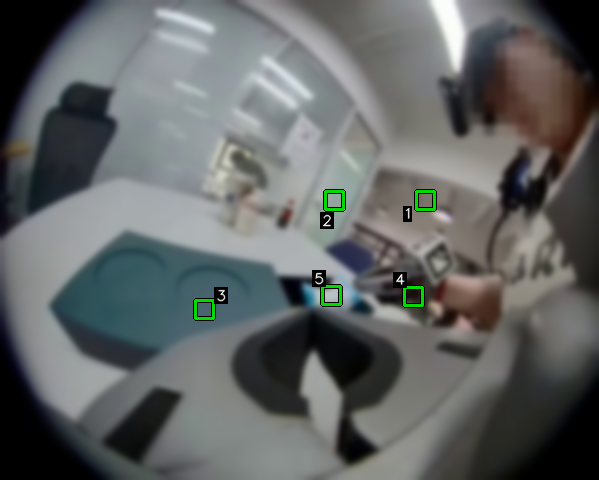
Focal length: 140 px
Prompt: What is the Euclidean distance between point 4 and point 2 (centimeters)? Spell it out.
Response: one hundred eighty-four centimetres

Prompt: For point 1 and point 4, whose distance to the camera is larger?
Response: point 1

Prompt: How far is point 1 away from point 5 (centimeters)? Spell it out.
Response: five hundred thirty-six centimetres

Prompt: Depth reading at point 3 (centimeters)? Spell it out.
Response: eleven centimetres

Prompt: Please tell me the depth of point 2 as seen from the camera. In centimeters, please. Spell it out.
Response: one hundred ninety-two centimetres

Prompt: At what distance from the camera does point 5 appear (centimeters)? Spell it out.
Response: twenty-eight centimetres

